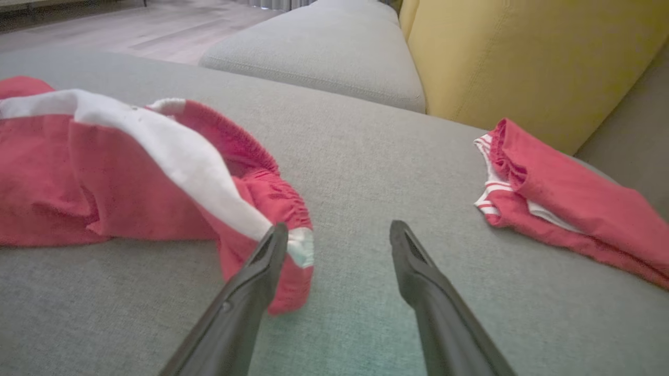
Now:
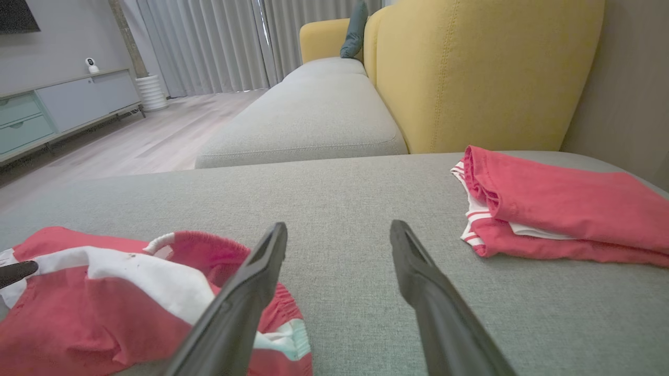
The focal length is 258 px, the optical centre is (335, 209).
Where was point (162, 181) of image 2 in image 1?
[162, 67]
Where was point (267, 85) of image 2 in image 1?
[289, 8]
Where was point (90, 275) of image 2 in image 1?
[77, 119]
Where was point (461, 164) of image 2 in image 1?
[487, 136]
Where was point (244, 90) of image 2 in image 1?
[262, 6]
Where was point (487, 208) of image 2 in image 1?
[508, 182]
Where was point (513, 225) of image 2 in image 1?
[531, 204]
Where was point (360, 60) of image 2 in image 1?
[396, 10]
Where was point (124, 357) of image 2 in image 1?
[100, 227]
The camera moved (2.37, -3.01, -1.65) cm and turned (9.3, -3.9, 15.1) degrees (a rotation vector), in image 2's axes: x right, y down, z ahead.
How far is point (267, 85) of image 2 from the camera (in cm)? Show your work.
Match in image 1: (289, 8)
Lens distortion: small
Without the rotation = (289, 8) rotated by (-9.3, 3.9, -15.1) degrees = (270, 84)
Parallax in x = 270 - 267 = 3 px, too small to triangulate
Estimated depth ≈ 358.4 cm
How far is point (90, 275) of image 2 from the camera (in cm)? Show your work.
Match in image 1: (77, 119)
Lens distortion: too large to triangulate
Estimated depth ≈ 14.7 cm
